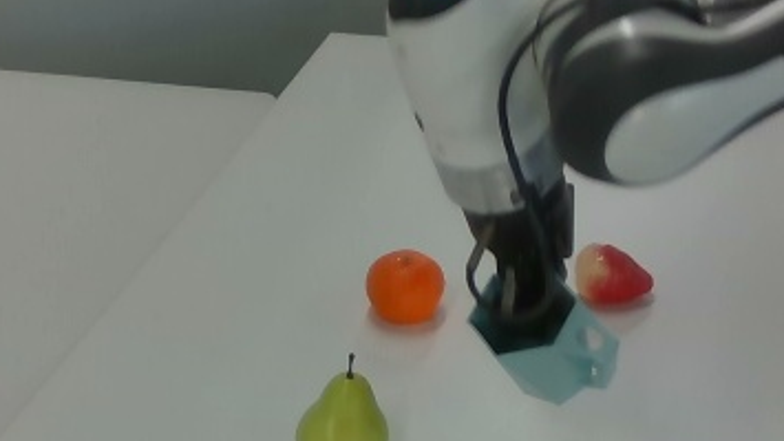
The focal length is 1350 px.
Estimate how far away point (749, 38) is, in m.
0.743
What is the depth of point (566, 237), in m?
1.038
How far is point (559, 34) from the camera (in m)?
0.797
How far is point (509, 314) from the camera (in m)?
0.984
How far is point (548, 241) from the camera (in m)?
0.954
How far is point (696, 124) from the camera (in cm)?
75.5
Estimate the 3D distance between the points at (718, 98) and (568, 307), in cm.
33.3
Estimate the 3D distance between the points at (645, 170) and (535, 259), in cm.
21.6
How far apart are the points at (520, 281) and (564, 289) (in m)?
0.090
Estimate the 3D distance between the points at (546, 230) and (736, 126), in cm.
19.1
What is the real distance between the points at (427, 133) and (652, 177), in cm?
17.0
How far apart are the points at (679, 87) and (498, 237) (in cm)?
22.3
